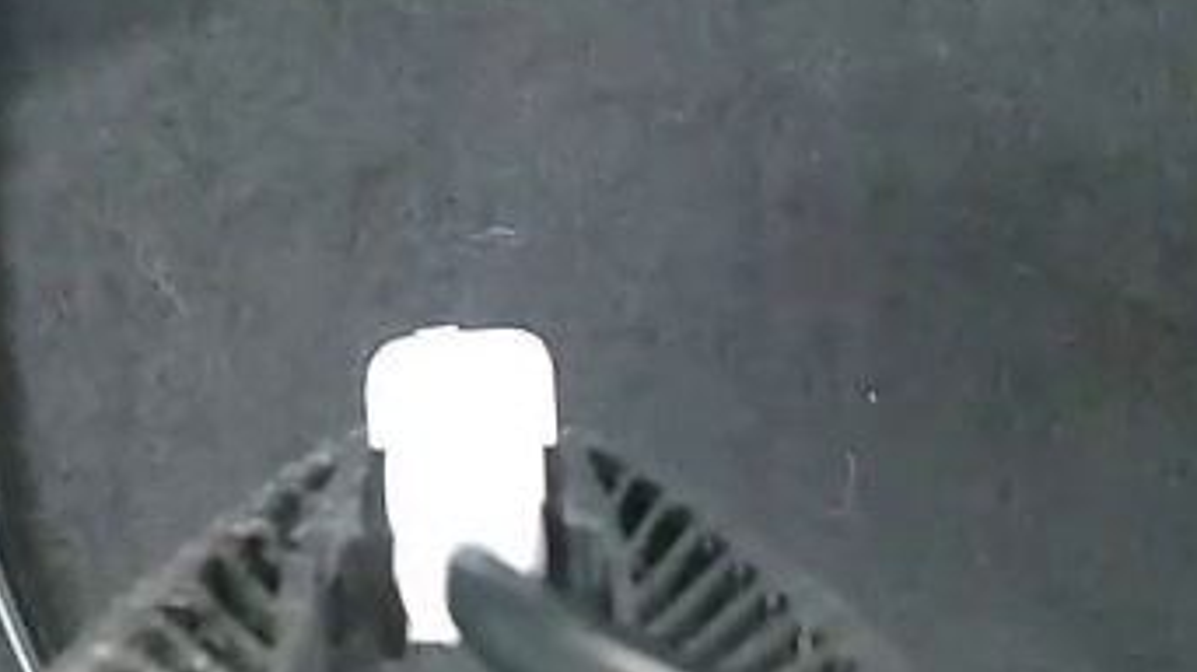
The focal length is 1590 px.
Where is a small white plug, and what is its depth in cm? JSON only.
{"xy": [463, 407], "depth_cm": 12.6}
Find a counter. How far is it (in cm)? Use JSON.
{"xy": [1055, 152], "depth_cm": 22.7}
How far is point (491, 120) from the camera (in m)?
0.220
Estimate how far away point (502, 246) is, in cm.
21.8
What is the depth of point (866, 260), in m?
0.223
